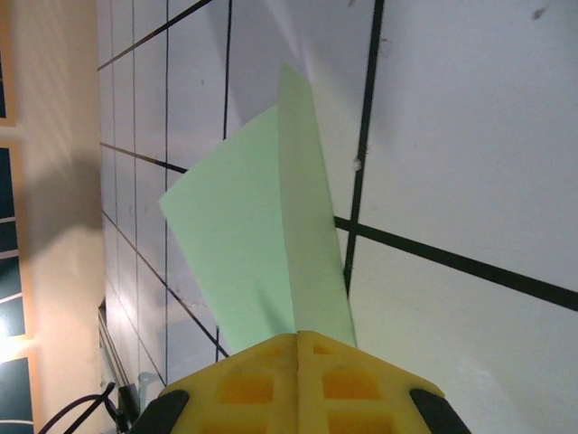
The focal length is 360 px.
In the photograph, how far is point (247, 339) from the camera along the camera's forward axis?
0.181m

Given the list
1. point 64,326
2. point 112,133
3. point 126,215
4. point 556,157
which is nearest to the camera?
point 556,157

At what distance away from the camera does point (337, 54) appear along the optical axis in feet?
0.397

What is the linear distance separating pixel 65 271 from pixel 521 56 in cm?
68.1

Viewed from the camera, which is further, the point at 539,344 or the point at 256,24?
the point at 256,24

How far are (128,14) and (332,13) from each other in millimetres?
304

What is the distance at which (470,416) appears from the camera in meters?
0.092

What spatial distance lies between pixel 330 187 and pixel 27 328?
2.182 feet

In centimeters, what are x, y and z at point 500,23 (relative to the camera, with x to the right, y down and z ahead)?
(4.8, -4.4, 7.9)

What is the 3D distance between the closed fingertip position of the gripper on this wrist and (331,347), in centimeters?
1.6

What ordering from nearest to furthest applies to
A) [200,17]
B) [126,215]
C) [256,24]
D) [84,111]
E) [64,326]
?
[256,24], [200,17], [126,215], [84,111], [64,326]

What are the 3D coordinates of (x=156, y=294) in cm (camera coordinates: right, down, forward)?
(-12.1, 6.7, 32.7)

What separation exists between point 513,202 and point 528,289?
0.064 ft

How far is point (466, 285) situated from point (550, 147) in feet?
0.121

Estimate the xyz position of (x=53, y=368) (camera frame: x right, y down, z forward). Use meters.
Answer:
(-0.415, 0.260, 0.624)

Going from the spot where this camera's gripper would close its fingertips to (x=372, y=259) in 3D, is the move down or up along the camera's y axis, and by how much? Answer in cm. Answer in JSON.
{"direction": "up", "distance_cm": 2.2}

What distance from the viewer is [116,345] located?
0.527 m

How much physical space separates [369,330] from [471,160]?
0.205 feet

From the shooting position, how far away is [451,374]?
0.095m

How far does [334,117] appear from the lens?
12.4cm

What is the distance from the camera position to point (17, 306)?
567mm

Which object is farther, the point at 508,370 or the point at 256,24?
the point at 256,24

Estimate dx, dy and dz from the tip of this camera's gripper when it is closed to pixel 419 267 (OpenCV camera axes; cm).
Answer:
(3.5, -2.1, 0.8)

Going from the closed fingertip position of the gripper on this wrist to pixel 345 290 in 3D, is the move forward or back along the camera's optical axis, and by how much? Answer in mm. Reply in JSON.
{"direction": "forward", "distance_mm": 33}

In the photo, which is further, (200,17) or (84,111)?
(84,111)

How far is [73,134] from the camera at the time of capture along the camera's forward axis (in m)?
0.557

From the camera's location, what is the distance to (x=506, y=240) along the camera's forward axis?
82 mm
